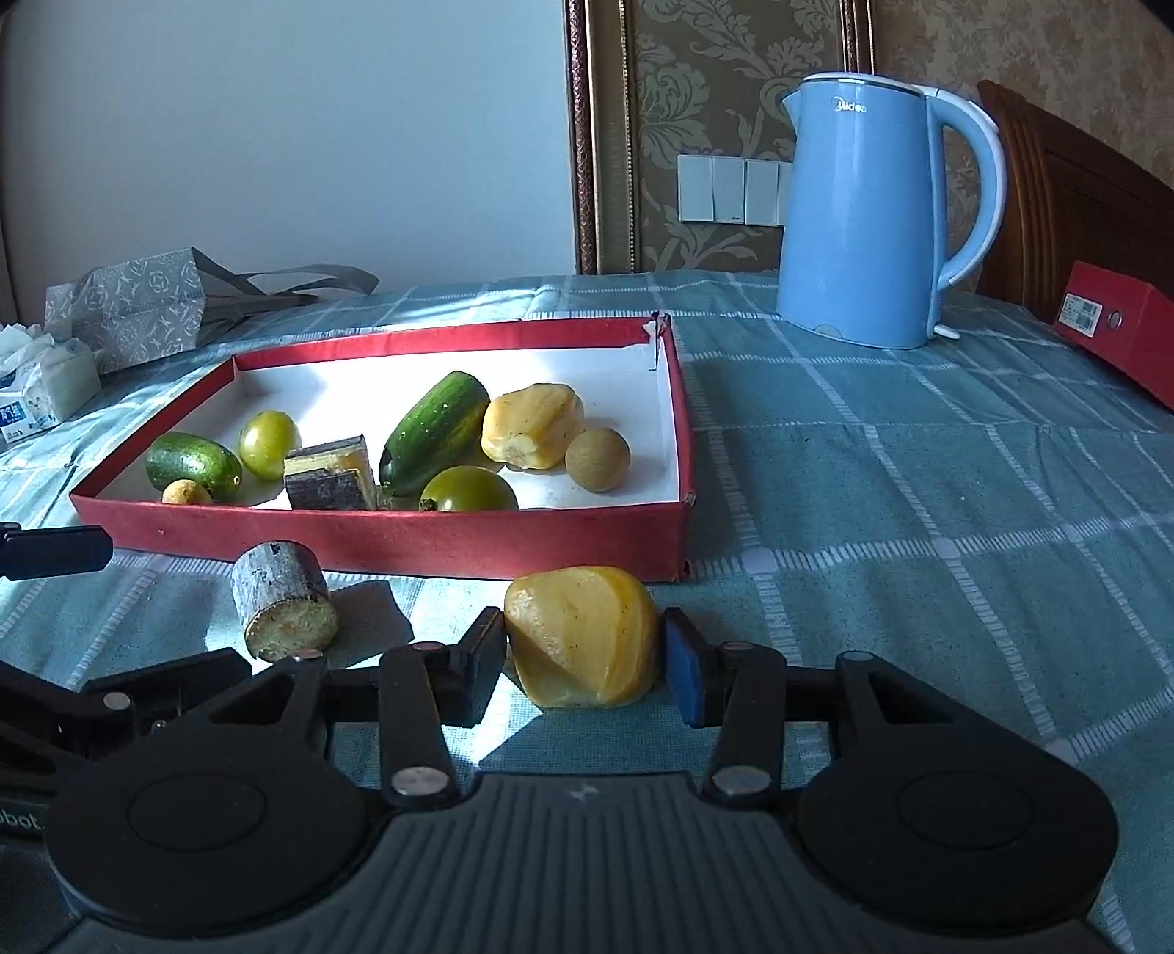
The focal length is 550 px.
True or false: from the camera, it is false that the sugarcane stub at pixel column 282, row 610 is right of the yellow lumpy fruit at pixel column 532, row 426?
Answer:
true
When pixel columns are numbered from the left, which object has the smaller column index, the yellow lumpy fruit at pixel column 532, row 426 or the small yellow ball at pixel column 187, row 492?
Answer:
the small yellow ball
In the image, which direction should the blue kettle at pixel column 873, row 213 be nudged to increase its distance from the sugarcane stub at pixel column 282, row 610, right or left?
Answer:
right
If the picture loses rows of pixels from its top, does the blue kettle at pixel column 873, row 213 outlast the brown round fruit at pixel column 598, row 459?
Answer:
no
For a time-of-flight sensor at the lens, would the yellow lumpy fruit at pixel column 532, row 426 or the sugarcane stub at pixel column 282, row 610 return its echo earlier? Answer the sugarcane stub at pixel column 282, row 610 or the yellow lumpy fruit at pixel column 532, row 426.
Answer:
the sugarcane stub
